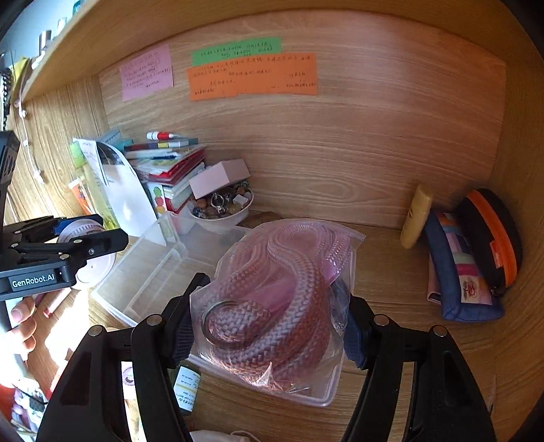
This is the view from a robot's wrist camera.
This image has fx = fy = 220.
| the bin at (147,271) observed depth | 0.253 m |
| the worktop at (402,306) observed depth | 0.227 m |
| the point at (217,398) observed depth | 0.158 m |
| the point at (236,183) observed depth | 0.344 m |
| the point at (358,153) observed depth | 0.293 m |
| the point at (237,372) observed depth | 0.070 m |
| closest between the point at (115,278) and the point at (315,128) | the point at (115,278) |
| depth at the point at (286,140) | 0.314 m |
